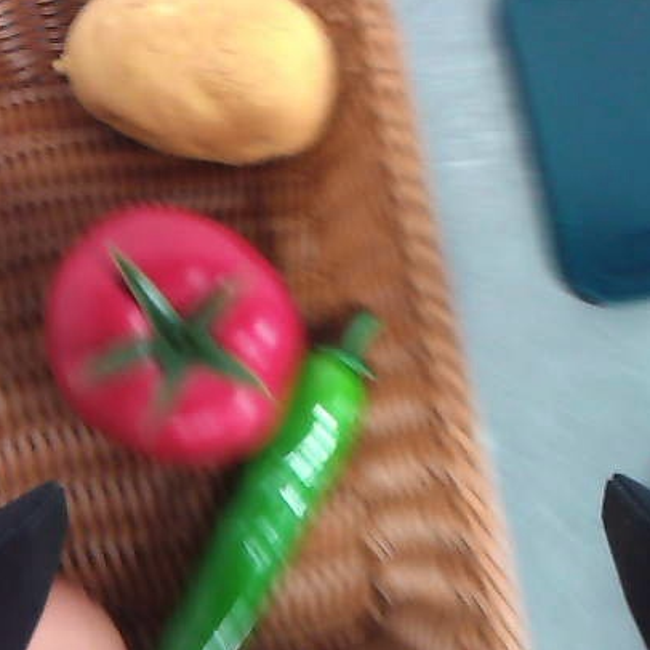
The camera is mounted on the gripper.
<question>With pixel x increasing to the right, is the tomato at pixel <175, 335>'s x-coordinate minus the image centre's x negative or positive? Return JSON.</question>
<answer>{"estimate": "negative"}</answer>
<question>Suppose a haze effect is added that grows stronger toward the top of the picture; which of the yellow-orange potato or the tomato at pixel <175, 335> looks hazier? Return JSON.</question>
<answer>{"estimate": "the yellow-orange potato"}</answer>
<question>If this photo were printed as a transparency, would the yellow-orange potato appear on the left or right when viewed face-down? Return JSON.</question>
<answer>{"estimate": "right"}</answer>
